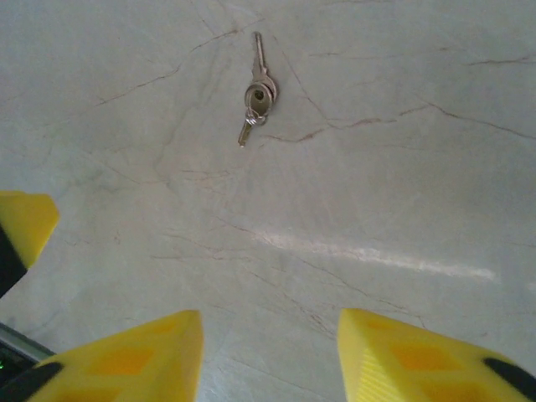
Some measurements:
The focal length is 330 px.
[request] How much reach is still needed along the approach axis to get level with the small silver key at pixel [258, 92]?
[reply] 0.078 m.
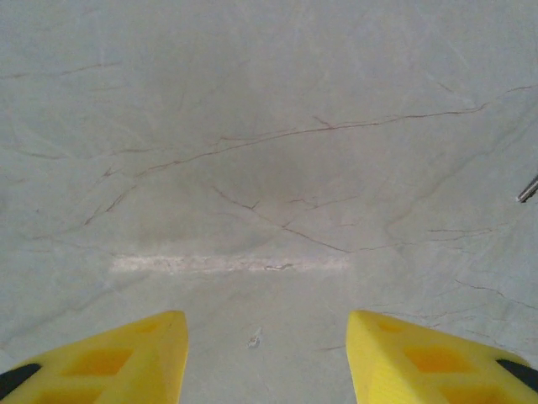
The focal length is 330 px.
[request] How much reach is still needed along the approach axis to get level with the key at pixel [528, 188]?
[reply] 0.060 m.
